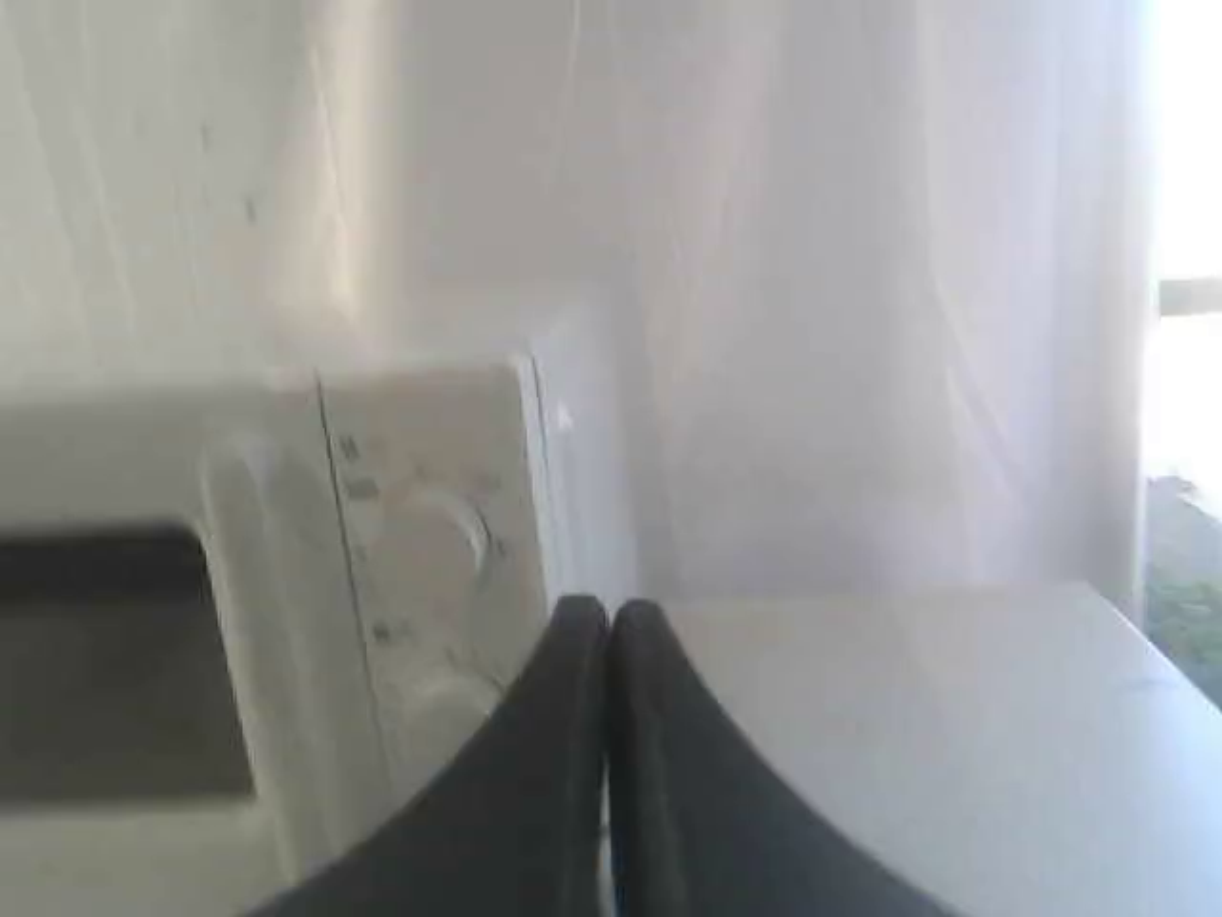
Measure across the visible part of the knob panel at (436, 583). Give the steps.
Real span ~ 7.7 cm
Opposite edges: (356, 594), (542, 571)
Span in the image = sqrt((542 - 356)**2 + (594 - 571)**2) = 187 px
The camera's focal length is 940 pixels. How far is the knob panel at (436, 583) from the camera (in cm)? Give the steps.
Distance = focal length * real span / span in the image = 940 * 7.7 / 187 = 38.7 cm
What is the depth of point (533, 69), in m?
0.75
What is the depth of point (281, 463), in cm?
37.2
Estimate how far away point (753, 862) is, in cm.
6.5
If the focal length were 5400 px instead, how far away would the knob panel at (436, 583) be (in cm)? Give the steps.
Distance = focal length * real span / span in the image = 5400 * 7.7 / 187 = 222.4 cm
